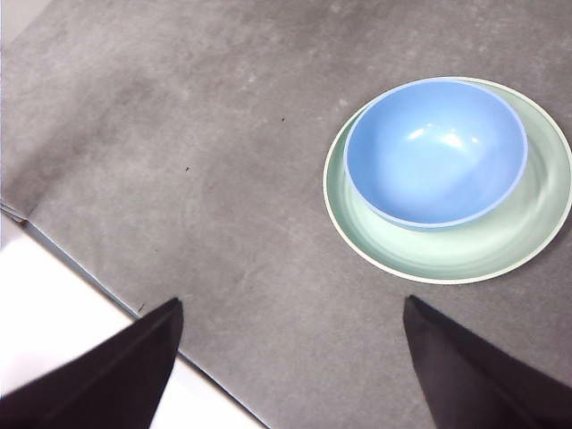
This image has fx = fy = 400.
> What's the spacing between the jaw tips and the bowl at x=435, y=151? Answer in mm.
Approximately 299 mm.
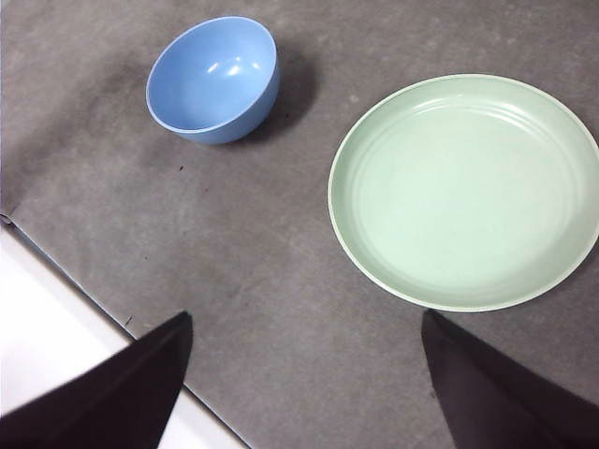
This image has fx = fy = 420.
> What's the spacing between the jaw tips and the plate at x=464, y=180? Answer in mm.
Approximately 261 mm.
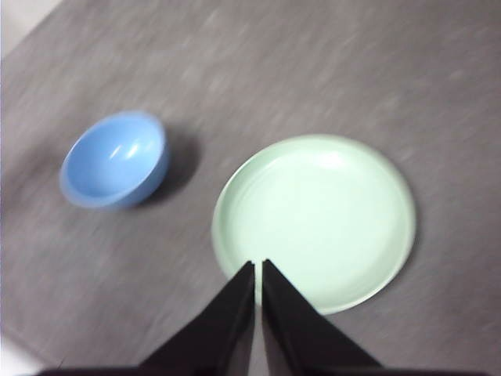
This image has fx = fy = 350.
> What's the spacing between the jaw tips and the plate at x=318, y=205? Answer in mm.
Approximately 271 mm.
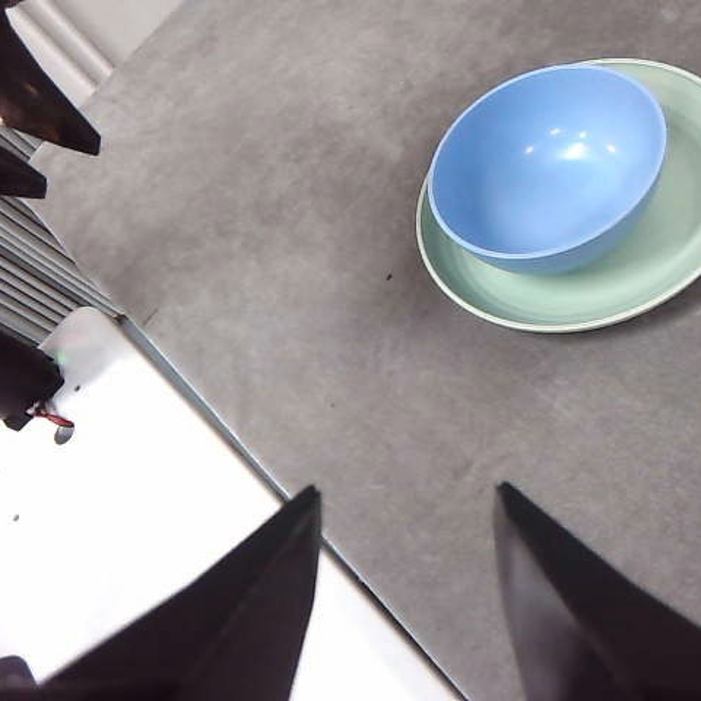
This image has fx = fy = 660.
> What's the spacing between the jaw tips and the plate at x=692, y=218? Answer in mm.
Approximately 323 mm.
